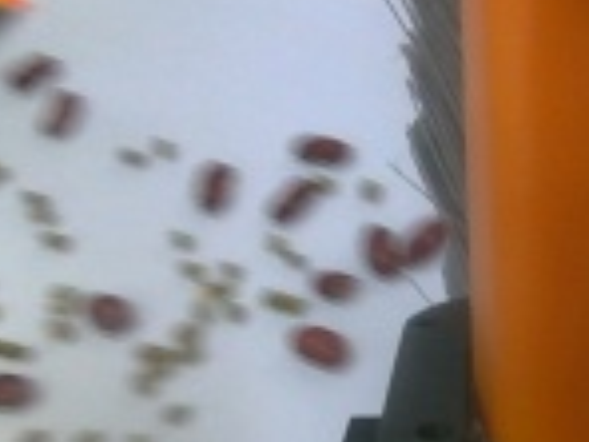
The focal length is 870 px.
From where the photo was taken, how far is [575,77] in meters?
0.067

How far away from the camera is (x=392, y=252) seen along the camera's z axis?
0.717 ft

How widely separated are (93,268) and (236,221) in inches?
1.56

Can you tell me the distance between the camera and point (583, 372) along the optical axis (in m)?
0.070

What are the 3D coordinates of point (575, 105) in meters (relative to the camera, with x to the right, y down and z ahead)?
(0.022, -0.009, 0.067)

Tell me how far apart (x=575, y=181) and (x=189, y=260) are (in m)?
0.177

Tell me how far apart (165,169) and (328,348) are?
0.274ft

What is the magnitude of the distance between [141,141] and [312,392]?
4.21 inches

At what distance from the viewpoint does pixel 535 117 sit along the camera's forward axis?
0.226 ft

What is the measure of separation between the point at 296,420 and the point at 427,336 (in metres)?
0.108

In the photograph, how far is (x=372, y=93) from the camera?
0.258m

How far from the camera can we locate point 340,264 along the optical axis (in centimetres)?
22.2

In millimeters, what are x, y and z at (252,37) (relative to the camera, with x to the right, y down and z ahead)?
(-11, -57, 291)

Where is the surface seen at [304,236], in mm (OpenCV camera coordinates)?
(4, 4, 231)

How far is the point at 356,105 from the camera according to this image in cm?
25.7

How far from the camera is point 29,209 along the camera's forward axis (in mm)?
269

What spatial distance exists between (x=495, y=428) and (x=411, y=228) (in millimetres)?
146

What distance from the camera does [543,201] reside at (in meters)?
0.069
